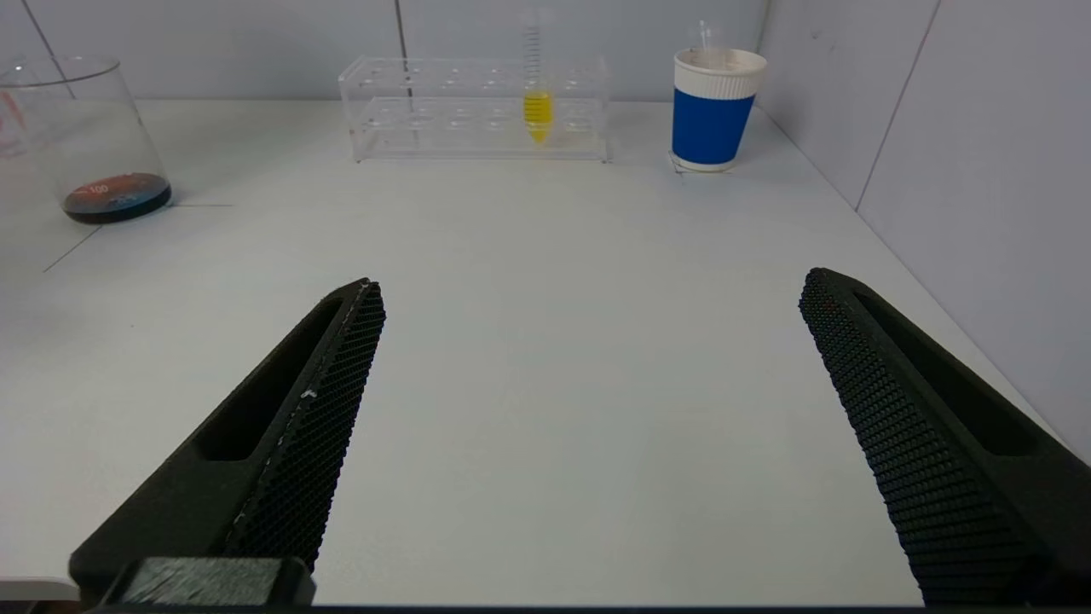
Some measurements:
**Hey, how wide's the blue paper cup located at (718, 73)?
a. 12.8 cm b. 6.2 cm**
b.

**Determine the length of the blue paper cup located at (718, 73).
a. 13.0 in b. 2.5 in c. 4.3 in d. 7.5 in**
c.

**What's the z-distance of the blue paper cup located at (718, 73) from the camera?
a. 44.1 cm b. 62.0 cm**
a.

